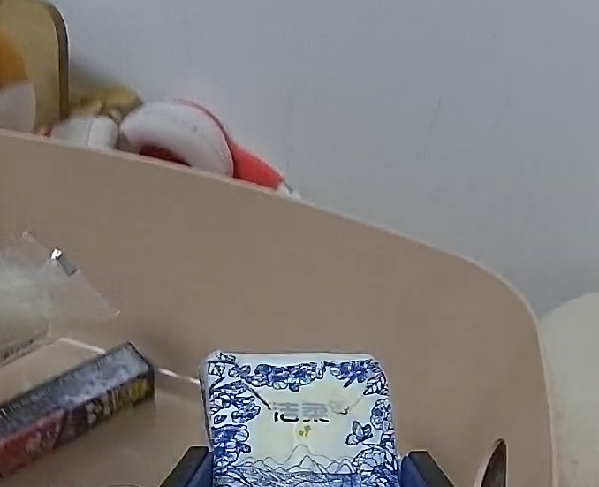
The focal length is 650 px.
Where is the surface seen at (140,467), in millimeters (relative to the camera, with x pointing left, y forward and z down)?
(76, 292, 105)

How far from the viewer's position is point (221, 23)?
431 mm

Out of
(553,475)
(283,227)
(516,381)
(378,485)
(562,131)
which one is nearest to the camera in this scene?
(378,485)

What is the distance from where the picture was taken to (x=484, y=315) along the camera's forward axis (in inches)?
10.28

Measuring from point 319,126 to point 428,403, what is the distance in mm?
213

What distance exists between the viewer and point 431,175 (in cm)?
41.7

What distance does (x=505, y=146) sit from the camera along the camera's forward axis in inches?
15.25

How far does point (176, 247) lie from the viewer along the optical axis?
0.997 ft

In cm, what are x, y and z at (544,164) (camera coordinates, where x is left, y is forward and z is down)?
(-14.9, 38.2, -5.0)

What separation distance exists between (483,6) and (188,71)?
211 millimetres

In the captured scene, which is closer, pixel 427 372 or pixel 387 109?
pixel 427 372

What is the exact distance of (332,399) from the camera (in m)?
0.153

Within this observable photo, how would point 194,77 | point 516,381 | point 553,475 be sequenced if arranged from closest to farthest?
point 553,475, point 516,381, point 194,77

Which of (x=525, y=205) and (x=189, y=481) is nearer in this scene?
(x=189, y=481)

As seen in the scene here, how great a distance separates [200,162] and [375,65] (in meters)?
0.133

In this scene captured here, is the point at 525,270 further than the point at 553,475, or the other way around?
the point at 525,270

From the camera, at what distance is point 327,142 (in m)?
0.439

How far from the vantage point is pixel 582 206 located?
382 millimetres

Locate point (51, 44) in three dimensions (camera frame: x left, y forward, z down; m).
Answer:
(0.161, 0.399, -0.133)

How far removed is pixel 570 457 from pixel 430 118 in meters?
0.239

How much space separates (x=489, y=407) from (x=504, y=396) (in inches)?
0.54

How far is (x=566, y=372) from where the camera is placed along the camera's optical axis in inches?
10.38

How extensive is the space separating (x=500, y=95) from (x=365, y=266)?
16.5 cm
